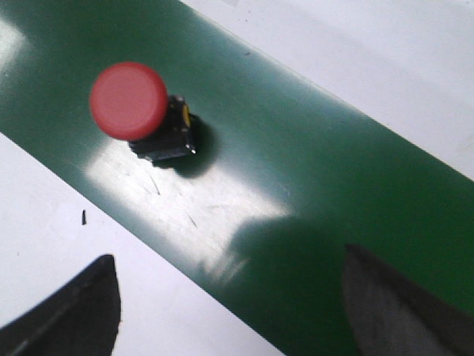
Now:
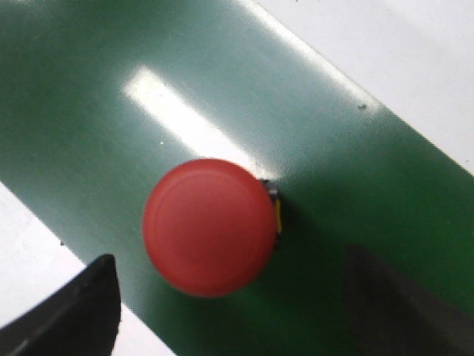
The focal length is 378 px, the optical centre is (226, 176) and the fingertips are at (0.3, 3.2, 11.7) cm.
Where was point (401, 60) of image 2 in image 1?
[328, 55]
